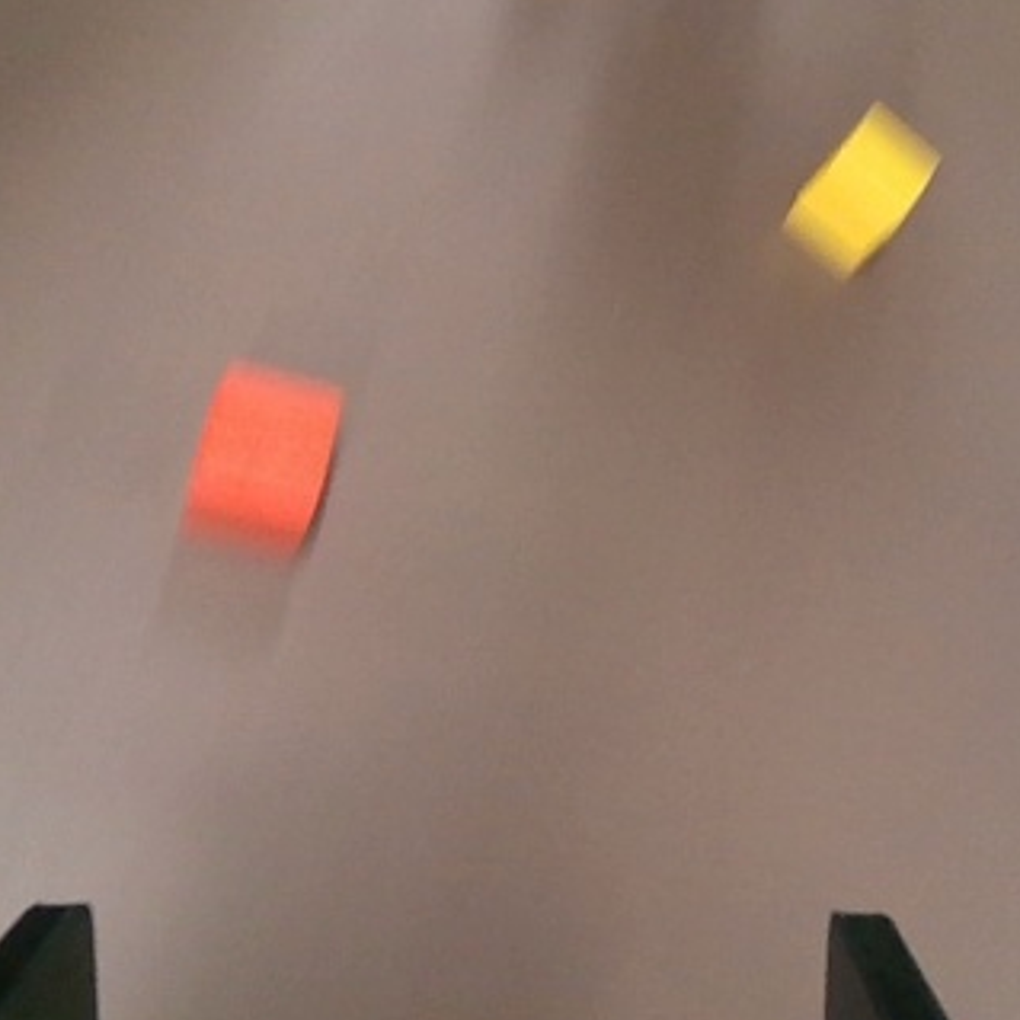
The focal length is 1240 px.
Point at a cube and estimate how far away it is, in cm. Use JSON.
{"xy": [871, 183], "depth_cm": 64.8}
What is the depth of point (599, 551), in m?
0.585
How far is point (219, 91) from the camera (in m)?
0.613
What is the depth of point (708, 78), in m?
0.726
